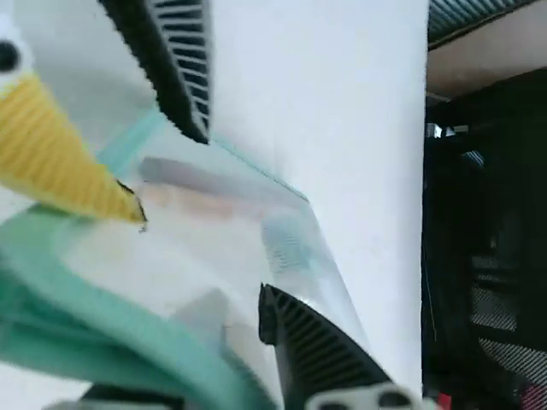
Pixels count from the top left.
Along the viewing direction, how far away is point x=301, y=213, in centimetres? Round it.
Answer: 31
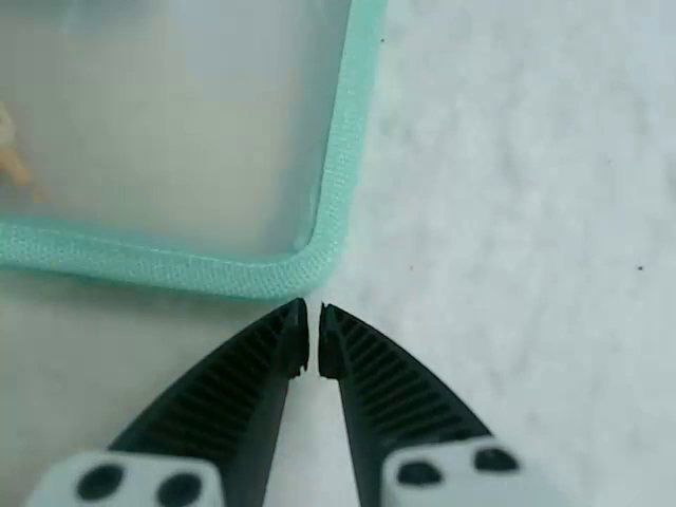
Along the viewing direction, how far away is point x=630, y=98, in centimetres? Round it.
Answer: 15
